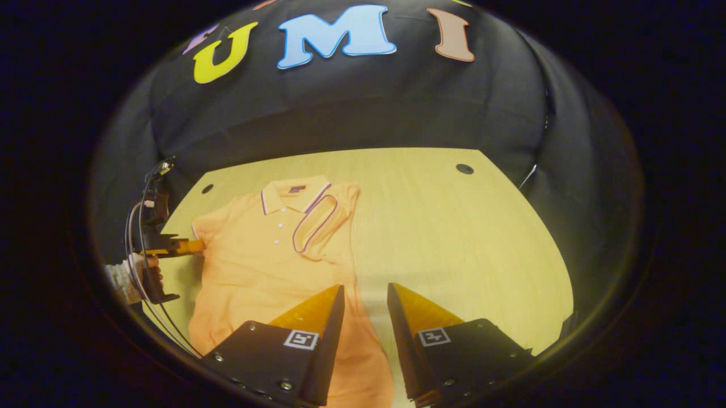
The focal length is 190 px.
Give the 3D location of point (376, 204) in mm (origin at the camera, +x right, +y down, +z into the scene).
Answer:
(27, -9, 377)

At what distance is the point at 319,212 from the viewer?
332 mm

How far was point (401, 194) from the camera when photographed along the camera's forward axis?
1.305 feet

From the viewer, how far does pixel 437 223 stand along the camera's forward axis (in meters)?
0.32

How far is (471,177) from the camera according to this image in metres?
0.43

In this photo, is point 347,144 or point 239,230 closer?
point 239,230

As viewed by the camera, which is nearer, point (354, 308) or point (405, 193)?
point (354, 308)

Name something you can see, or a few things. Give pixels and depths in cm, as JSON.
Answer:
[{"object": "orange short-sleeved polo shirt", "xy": [255, 261], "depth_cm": 26.9}, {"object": "light wooden tabletop", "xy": [454, 238], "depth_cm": 28.9}]

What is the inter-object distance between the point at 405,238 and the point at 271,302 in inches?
9.82

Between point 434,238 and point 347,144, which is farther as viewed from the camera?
point 347,144

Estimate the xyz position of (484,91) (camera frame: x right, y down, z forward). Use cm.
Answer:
(40.7, -45.0, 38.0)

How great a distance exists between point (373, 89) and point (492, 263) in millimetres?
579

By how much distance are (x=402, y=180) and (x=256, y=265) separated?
0.39m

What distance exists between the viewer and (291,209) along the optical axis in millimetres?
373

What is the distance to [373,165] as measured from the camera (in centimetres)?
50.8

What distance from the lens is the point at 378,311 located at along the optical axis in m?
0.21

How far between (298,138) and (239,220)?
1.246 feet

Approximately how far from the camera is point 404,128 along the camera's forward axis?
53.6 centimetres
